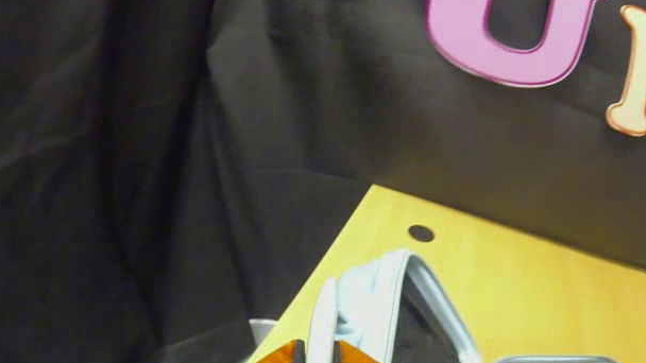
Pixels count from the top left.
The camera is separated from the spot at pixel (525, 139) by 559 mm.
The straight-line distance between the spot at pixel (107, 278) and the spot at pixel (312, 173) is 527 mm.
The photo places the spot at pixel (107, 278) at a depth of 553 mm.
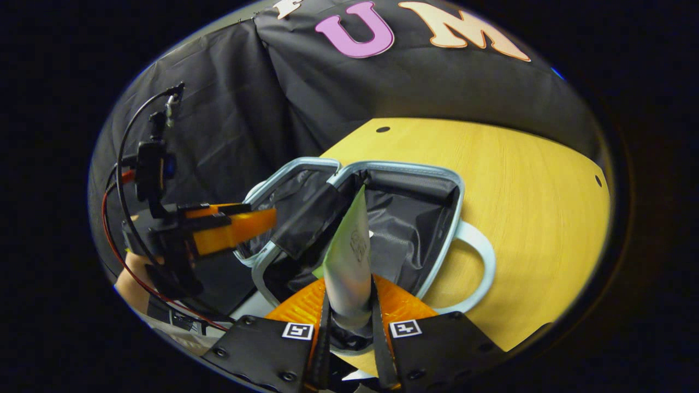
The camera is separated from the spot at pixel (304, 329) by 59 mm.
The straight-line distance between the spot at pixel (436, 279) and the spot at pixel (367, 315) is 157 mm.
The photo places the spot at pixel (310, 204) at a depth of 297 mm.
